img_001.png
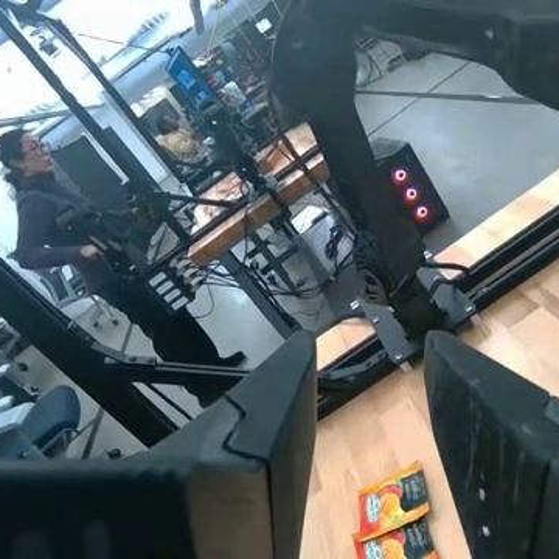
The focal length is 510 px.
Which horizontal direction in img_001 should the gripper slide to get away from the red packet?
left
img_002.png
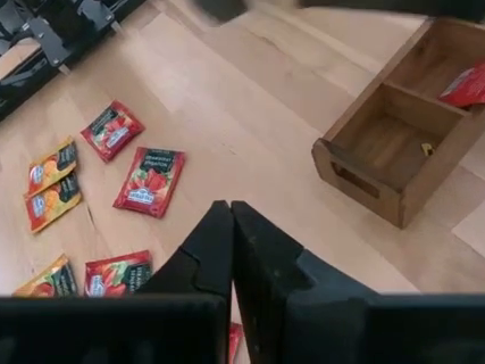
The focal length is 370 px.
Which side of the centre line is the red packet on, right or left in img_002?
left
